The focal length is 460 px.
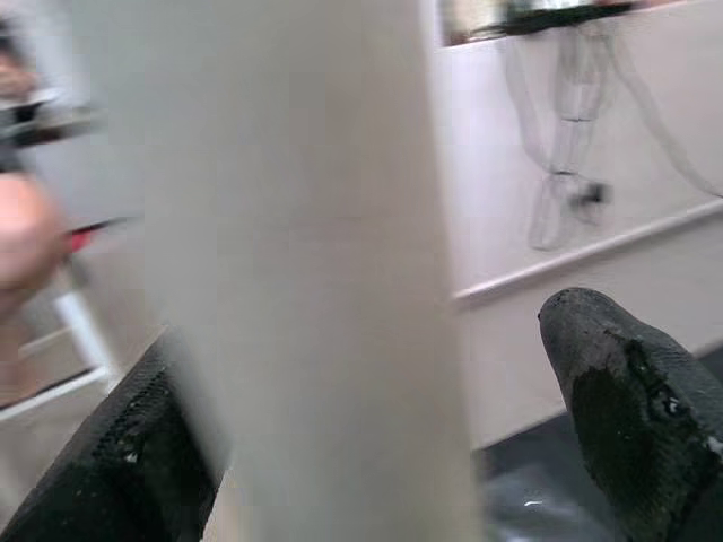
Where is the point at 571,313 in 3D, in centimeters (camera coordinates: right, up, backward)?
(4.0, -0.9, -8.8)

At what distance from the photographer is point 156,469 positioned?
0.064m

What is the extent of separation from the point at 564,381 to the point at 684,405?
28 millimetres

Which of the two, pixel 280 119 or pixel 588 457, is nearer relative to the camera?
pixel 280 119

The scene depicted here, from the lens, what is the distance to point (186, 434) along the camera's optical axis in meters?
0.067

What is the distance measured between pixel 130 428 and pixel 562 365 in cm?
7.5

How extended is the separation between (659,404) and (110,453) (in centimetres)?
7.5

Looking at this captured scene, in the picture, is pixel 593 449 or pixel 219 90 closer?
pixel 219 90

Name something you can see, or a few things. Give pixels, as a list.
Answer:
- leg (306, 261)

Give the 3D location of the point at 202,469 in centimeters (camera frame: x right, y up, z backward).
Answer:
(-2.5, -3.1, -7.0)

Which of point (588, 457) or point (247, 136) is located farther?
point (588, 457)

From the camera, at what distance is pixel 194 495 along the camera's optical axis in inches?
2.74

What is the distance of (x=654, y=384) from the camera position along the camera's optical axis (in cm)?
6.5

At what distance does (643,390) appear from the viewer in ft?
0.216

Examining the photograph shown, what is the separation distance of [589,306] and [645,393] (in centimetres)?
2.4

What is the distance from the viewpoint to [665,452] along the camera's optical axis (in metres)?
0.061

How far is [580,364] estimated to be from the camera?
0.267 feet

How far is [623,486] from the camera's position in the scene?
0.226 feet
